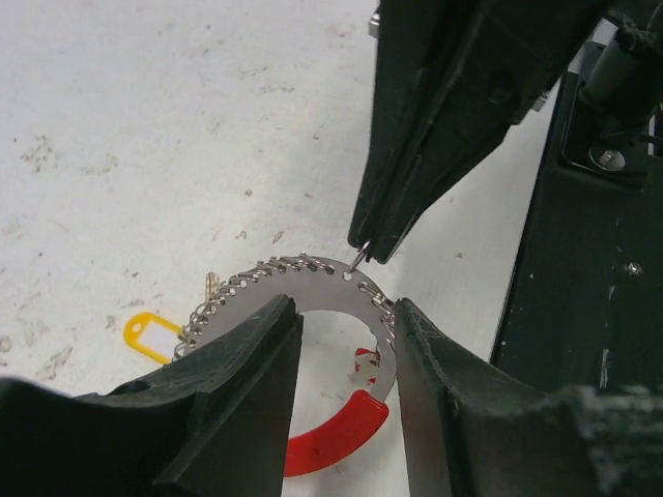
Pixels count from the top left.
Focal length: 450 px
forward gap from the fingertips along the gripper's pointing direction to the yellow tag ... 0.05 meters
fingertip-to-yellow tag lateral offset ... 0.12 meters to the left
